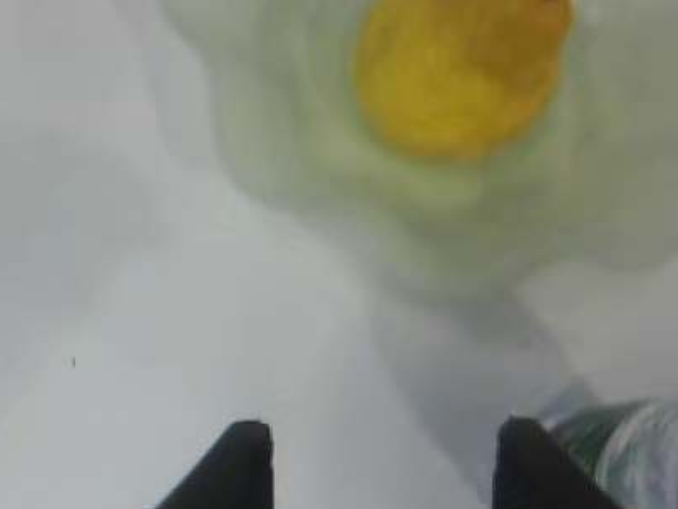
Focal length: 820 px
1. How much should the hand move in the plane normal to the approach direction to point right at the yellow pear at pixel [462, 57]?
2.7 centimetres to the right, 3.8 centimetres up
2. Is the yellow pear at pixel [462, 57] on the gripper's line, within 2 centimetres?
No
